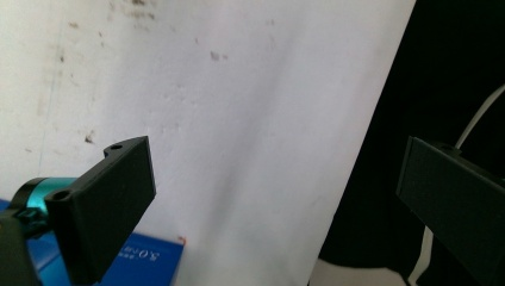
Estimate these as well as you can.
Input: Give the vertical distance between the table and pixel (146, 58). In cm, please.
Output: 0.0 centimeters
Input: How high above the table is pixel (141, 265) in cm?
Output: 4.5 centimeters
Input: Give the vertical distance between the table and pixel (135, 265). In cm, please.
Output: 4.6 centimeters
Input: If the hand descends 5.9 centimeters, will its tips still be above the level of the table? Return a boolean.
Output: True
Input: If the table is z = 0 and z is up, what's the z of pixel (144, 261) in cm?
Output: 3.9 centimeters
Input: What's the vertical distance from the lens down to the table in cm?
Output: 24.9 centimeters
